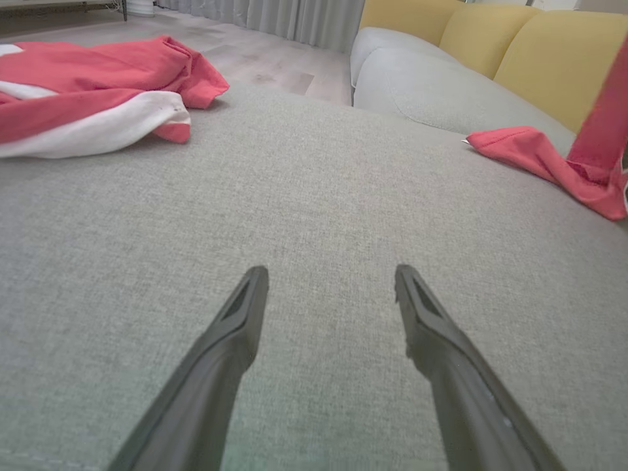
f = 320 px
From where the picture was taken, point <135, 293> is about 153 mm away.
From where the picture was taken, point <359, 271> is about 185 mm away.
From where the picture was taken, point <575, 184> is about 306 mm away.
From where the picture was taken, point <271, 95> is about 391 mm away.
From where the picture was taken, point <218, 29> is about 2954 mm away.
From where the picture was taken, point <426, 24> is about 2420 mm away.
In this image, the depth of point <601, 203> is roughly 288 mm.
